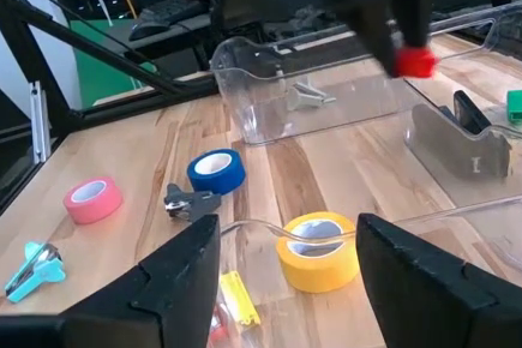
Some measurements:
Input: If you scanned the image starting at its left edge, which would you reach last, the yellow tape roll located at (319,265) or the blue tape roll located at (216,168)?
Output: The yellow tape roll.
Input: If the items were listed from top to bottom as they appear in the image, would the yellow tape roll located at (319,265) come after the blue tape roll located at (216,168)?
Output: Yes.
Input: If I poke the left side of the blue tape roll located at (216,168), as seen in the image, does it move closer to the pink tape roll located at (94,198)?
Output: No.
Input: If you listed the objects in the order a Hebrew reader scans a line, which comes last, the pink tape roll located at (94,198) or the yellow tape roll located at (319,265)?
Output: The pink tape roll.
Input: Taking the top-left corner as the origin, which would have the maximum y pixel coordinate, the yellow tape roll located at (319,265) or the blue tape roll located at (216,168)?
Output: The yellow tape roll.
